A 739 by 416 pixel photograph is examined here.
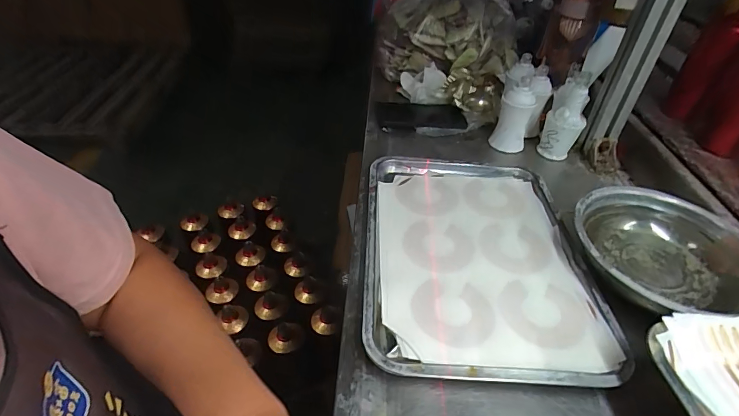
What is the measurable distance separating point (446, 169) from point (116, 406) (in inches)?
19.20

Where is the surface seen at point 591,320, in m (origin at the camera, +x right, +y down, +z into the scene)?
(0.229, 0.116, 0.408)

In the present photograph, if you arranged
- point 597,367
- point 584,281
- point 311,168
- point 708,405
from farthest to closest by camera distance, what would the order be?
point 311,168, point 584,281, point 597,367, point 708,405

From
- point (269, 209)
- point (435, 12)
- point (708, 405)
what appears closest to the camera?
point (708, 405)

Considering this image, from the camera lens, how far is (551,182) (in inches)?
27.89

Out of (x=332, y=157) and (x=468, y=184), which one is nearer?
(x=468, y=184)

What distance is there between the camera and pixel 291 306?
3.046 ft

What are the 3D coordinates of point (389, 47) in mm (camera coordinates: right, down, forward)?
(46, -365, 899)

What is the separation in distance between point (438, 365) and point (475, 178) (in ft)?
1.076

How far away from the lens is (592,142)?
0.672m

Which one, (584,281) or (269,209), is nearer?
(584,281)

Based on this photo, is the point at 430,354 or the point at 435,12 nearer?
the point at 430,354

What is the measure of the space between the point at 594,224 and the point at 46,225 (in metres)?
0.560

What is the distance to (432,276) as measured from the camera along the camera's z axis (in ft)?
1.482

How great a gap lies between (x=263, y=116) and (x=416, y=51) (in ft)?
2.616

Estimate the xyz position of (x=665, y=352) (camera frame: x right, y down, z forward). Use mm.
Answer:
(248, 121, 332)

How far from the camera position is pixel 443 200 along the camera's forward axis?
0.552 meters

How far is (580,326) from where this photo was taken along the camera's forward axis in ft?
1.327

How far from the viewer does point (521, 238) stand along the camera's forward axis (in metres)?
0.503

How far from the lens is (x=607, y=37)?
2.592ft

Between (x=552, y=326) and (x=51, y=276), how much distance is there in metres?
0.432

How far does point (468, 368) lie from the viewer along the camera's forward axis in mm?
354

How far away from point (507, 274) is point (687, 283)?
8.30 inches
